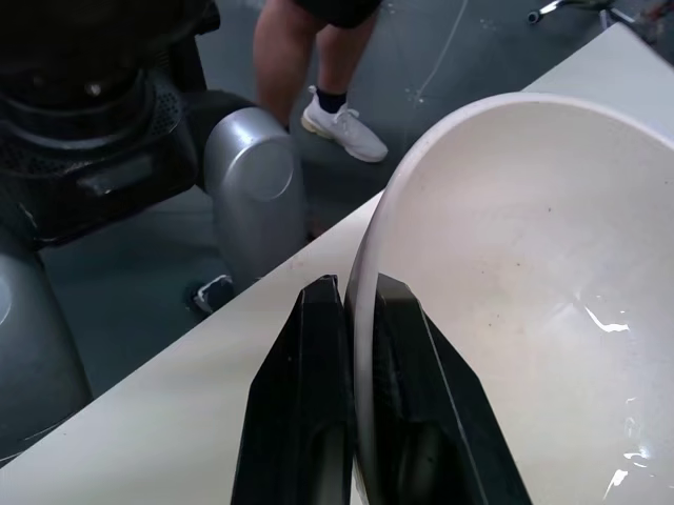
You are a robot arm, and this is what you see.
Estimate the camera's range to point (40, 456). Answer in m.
0.156
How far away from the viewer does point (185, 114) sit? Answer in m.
0.353
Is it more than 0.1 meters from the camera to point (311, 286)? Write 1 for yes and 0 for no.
0
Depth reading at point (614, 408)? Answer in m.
0.136
